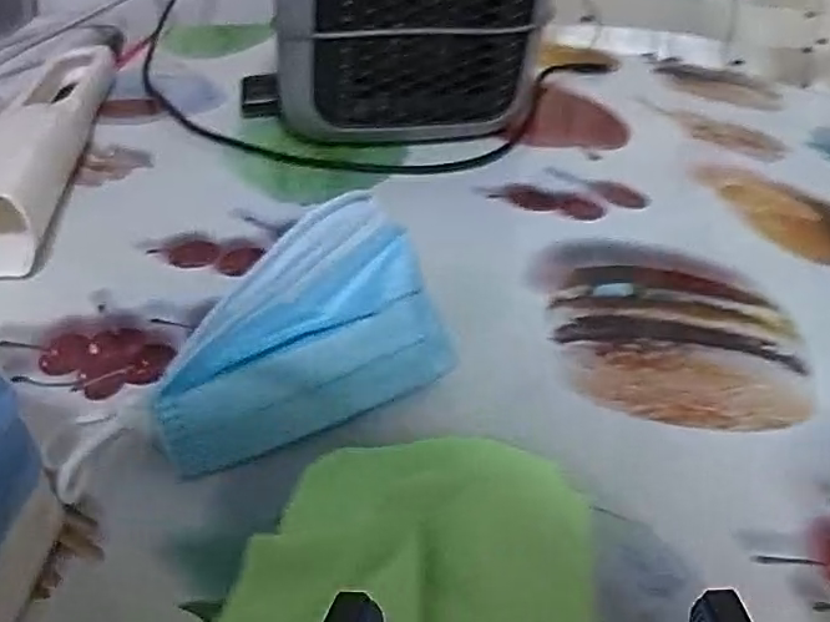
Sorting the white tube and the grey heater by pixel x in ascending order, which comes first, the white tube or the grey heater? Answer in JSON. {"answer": "the white tube"}
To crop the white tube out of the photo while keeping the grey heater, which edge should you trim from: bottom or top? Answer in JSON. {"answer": "bottom"}
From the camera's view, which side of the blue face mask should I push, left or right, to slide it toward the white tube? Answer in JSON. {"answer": "right"}
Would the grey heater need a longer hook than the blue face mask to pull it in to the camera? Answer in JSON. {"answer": "yes"}
